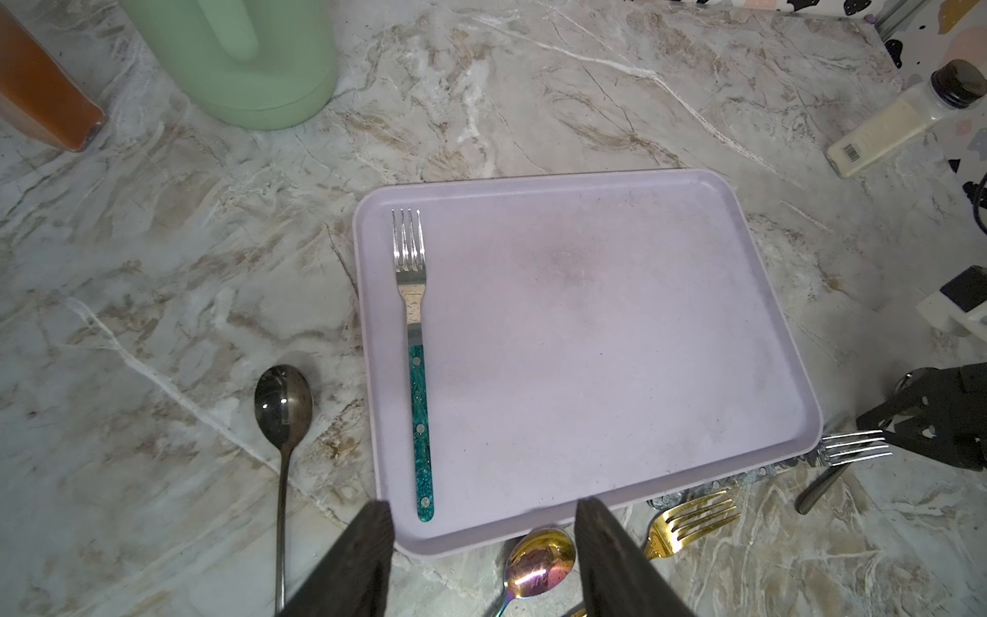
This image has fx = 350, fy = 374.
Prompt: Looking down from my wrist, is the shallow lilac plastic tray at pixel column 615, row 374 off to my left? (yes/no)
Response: No

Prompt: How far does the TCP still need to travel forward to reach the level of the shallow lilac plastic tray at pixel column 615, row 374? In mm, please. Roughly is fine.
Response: 178

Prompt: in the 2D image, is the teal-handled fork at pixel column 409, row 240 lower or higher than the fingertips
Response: Higher

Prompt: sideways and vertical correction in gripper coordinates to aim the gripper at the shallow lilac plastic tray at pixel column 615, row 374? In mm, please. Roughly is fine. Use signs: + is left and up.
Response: (-107, -83)

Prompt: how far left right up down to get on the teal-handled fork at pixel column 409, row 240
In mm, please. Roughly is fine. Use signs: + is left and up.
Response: (66, 11)

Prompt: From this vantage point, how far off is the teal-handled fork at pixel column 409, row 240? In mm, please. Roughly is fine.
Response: 289

